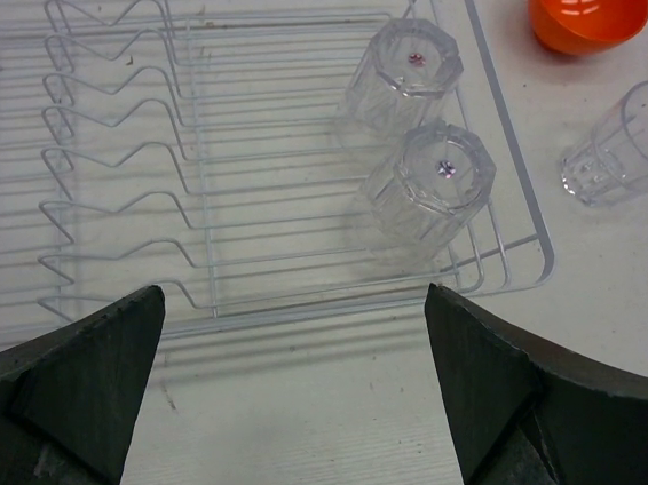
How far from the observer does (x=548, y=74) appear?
0.455 metres

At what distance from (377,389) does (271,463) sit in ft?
0.314

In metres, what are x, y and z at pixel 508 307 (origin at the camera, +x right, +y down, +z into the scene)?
(0.157, 0.055, 0.380)

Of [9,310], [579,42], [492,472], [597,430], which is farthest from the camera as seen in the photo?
[579,42]

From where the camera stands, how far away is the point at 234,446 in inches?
12.72

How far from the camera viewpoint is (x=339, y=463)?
32.8 cm

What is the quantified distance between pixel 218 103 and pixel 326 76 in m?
0.106

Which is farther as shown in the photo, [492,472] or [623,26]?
[623,26]

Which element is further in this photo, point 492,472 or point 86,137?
point 86,137

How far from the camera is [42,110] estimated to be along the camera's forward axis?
1.239 ft

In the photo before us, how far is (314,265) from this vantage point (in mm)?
370

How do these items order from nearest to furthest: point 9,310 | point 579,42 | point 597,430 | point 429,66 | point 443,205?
point 597,430 < point 443,205 < point 429,66 < point 9,310 < point 579,42

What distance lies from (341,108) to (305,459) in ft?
0.912

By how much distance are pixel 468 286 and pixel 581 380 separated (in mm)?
318

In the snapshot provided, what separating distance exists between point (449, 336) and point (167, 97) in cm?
36.0

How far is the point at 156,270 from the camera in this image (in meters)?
0.353

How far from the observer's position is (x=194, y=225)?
1.200 ft

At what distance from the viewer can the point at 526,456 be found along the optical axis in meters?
0.084

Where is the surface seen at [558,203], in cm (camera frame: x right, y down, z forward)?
(21.6, -3.7, 41.4)

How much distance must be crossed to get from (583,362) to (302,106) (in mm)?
365

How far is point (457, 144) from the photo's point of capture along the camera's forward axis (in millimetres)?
290

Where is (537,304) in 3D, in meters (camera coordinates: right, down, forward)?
(0.183, 0.053, 0.383)
